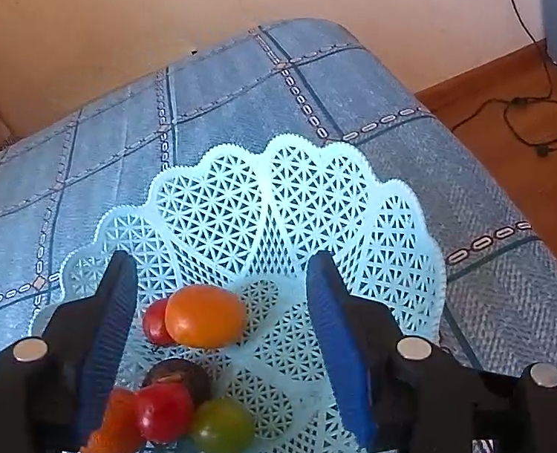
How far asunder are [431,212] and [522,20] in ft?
4.607

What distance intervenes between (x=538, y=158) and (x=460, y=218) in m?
1.110

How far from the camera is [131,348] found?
0.257 metres

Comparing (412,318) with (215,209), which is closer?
(412,318)

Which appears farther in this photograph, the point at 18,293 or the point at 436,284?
the point at 18,293

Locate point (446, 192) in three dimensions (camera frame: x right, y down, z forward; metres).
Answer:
(0.104, -0.018, 0.268)

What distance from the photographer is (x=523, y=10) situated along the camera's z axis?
1237 mm

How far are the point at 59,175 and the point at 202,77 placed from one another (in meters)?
0.188

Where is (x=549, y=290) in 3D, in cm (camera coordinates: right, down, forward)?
(13.9, 3.8, 20.4)

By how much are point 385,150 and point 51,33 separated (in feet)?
3.461

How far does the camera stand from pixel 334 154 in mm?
227

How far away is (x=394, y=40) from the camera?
122.9 centimetres

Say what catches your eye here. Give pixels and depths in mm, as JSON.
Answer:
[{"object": "pale blue lattice basket", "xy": [372, 227], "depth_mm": 218}]

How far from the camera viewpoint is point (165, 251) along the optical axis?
0.919ft

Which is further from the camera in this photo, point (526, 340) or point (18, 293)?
point (18, 293)

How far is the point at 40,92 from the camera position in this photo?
110.4 centimetres

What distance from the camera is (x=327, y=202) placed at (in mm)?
243

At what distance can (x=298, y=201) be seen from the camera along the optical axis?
255 millimetres
